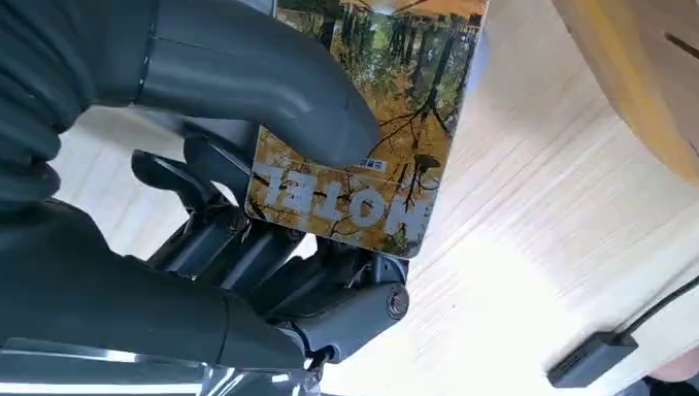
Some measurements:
1. what's the real distance the spot at 591,306 to the spot at 612,197
(a) 12.9 cm
(b) 3.9 cm
(c) 7.1 cm
a
2. Which of these is closer to the viewer: the spot at 591,306 or the spot at 612,197?
(a) the spot at 591,306
(b) the spot at 612,197
b
3. farther from camera: the spot at 520,364 or the spot at 580,102?
(a) the spot at 580,102
(b) the spot at 520,364
b
4. For this image, determine the depth of the spot at 630,264.
(a) 56.8 cm
(b) 16.9 cm
(c) 31.0 cm
(d) 9.2 cm
c
